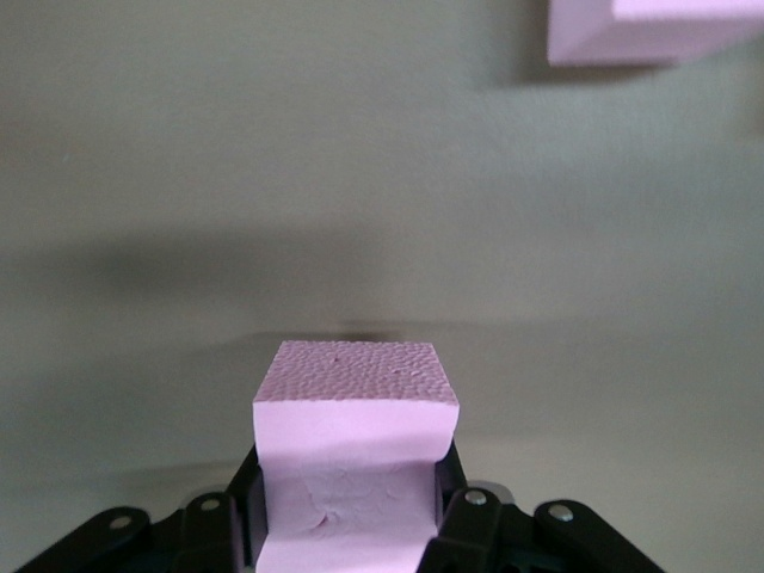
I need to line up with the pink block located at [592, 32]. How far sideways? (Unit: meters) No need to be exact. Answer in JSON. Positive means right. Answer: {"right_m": 0.08}
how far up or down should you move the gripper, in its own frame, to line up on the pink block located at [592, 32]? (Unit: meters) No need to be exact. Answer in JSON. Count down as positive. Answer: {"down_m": -0.15}
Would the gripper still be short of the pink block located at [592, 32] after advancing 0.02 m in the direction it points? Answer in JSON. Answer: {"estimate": false}
